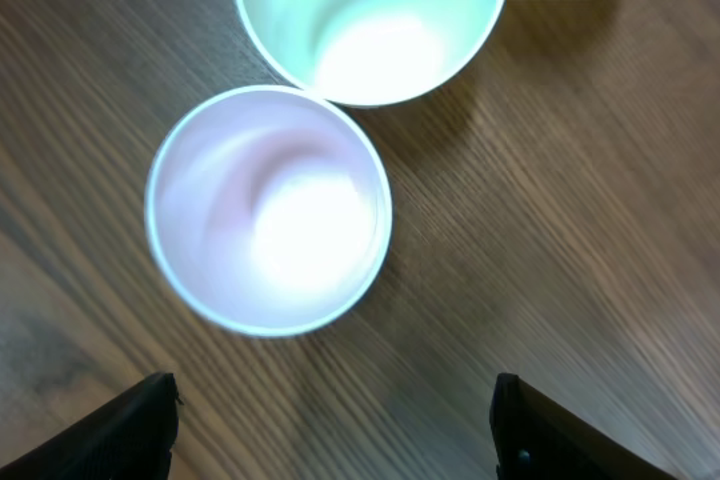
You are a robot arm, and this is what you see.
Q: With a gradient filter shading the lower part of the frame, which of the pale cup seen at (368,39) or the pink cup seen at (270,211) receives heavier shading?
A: the pink cup
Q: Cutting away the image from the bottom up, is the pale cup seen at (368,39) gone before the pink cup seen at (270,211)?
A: no
